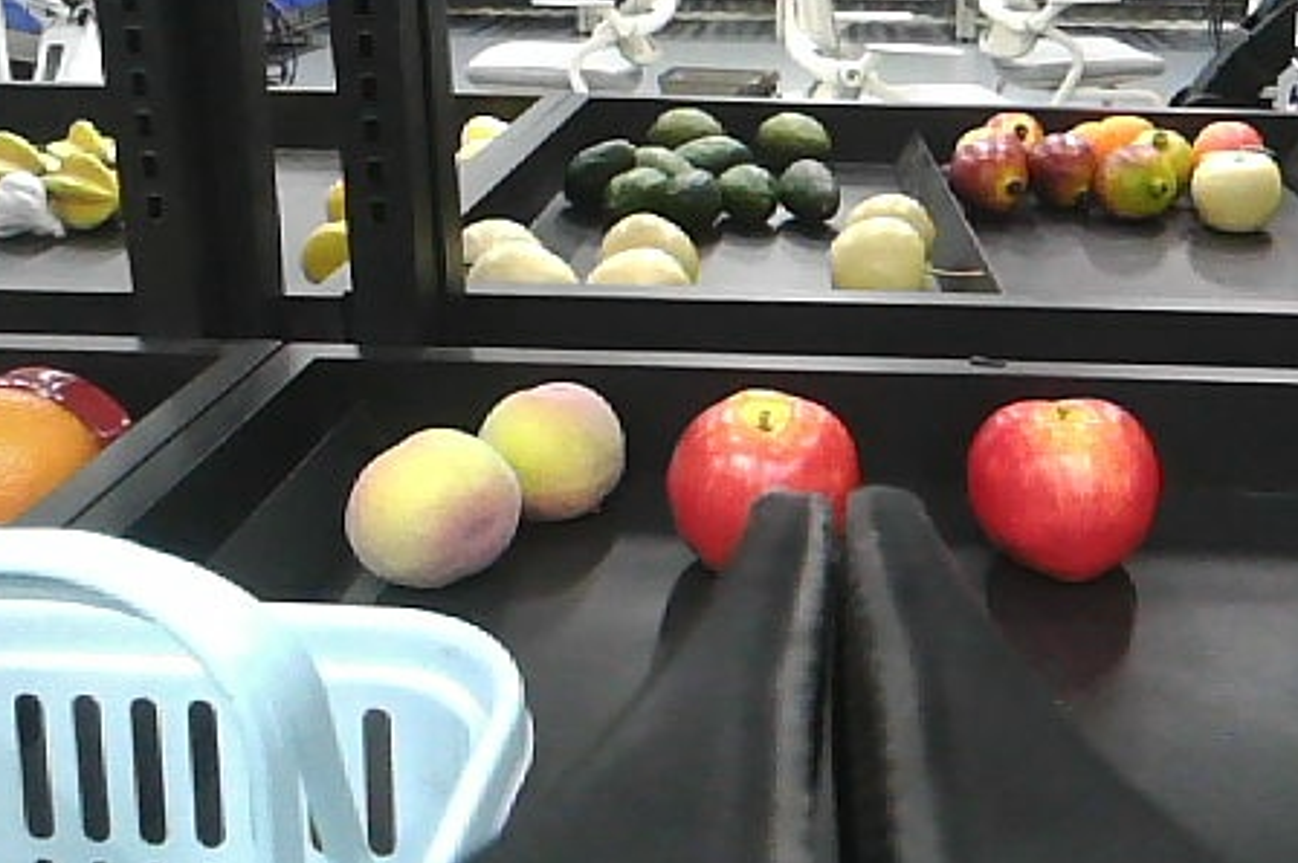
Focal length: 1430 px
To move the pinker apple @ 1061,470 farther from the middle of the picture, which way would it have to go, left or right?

right

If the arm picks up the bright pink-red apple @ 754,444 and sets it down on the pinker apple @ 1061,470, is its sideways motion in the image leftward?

no

